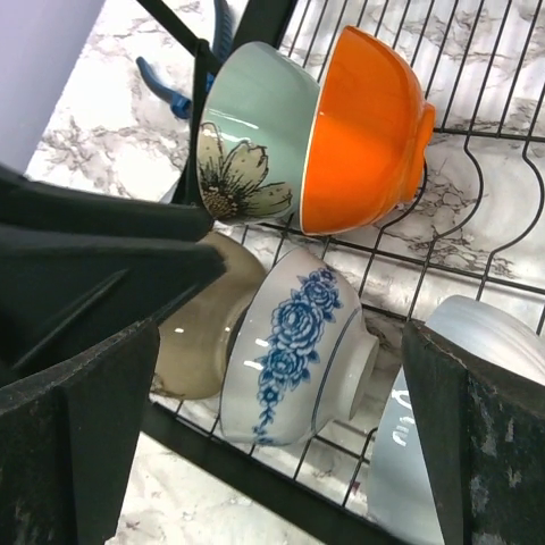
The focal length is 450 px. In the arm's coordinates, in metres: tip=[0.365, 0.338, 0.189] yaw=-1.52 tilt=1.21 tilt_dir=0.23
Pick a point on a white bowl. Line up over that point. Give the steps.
White bowl: pixel (304, 349)
Spot straight below the gripper: (360, 360)
Gap right in the image ≈ -0.018 m
Gap up in the image ≈ 0.004 m
Image right, in the arm's axes = (cos(yaw), sin(yaw)) = (cos(-1.52), sin(-1.52)) = (0.051, -0.999)
Image up, in the arm's axes = (-sin(yaw), cos(yaw)) = (0.999, 0.051)
Move = gap right × image right + gap up × image up = -0.018 × (0.051, -0.999) + 0.004 × (0.999, 0.051) = (0.003, 0.018) m
Target = tip + move = (0.365, 0.338) + (0.003, 0.018) = (0.368, 0.356) m
Length of the move = √(0.003² + 0.018²) = 0.018 m
Lined up before the move (within 0.02 m)? 0.018 < 0.02, so yes
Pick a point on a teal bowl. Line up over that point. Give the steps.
Teal bowl: pixel (257, 122)
Spot straight below the gripper: (360, 360)
Gap right in the image ≈ -0.040 m
Gap up in the image ≈ 0.131 m
Image right, in the arm's axes = (cos(yaw), sin(yaw)) = (cos(-1.52), sin(-1.52)) = (0.051, -0.999)
Image up, in the arm's axes = (-sin(yaw), cos(yaw)) = (0.999, 0.051)
Move = gap right × image right + gap up × image up = -0.040 × (0.051, -0.999) + 0.131 × (0.999, 0.051) = (0.129, 0.047) m
Target = tip + move = (0.365, 0.338) + (0.129, 0.047) = (0.494, 0.385) m
Length of the move = √(0.129² + 0.047²) = 0.137 m
Lined up before the move (within 0.02 m)? 0.137 ≥ 0.02, so no
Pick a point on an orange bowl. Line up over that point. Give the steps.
Orange bowl: pixel (372, 130)
Spot straight below the gripper: (360, 360)
Gap right in the image ≈ 0.025 m
Gap up in the image ≈ 0.105 m
Image right, in the arm's axes = (cos(yaw), sin(yaw)) = (cos(-1.52), sin(-1.52)) = (0.051, -0.999)
Image up, in the arm's axes = (-sin(yaw), cos(yaw)) = (0.999, 0.051)
Move = gap right × image right + gap up × image up = 0.025 × (0.051, -0.999) + 0.105 × (0.999, 0.051) = (0.106, -0.020) m
Target = tip + move = (0.365, 0.338) + (0.106, -0.020) = (0.471, 0.318) m
Length of the move = √(0.106² + (-0.020)²) = 0.108 m
Lined up before the move (within 0.02 m)? 0.108 ≥ 0.02, so no
